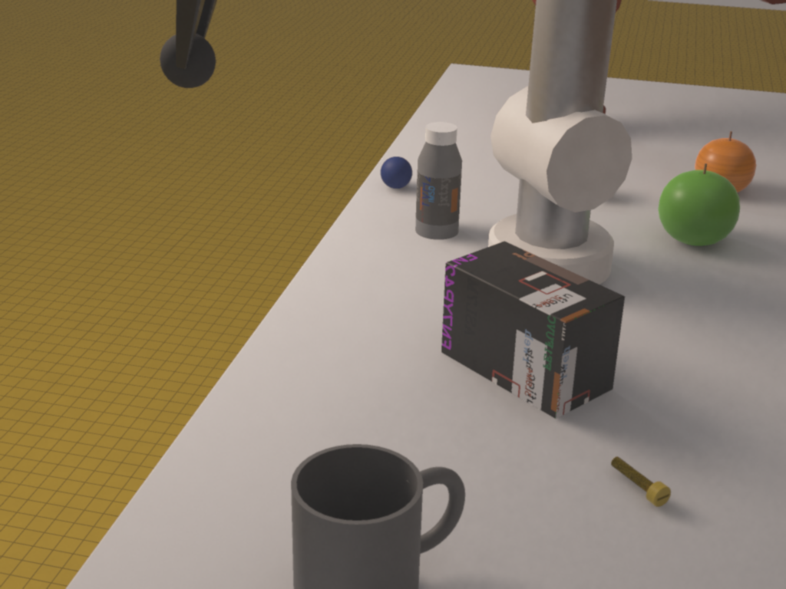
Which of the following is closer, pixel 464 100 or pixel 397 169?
pixel 397 169

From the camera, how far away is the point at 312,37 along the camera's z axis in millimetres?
4456

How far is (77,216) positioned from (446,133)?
78.26 inches

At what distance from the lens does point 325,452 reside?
2.108 feet

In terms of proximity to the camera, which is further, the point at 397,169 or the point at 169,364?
the point at 169,364

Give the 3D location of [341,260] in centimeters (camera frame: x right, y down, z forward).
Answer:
(-4.8, -3.2, 105.4)

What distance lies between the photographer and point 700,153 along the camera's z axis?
3.969 ft

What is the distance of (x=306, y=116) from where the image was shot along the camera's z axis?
359.9 centimetres

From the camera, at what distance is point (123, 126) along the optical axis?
3.468m

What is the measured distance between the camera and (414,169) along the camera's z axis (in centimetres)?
126.8

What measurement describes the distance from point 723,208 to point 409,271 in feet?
0.989

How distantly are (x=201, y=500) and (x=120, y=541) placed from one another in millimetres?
61

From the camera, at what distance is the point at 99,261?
8.627ft

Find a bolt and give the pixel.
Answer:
(652,490)

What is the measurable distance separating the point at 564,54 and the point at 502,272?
202 mm

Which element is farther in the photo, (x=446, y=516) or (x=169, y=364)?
(x=169, y=364)

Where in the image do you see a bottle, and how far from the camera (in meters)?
(438, 183), 1.073 meters

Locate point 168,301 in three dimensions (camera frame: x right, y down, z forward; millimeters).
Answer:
(-489, 14, 2461)

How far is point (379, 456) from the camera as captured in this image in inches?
25.51
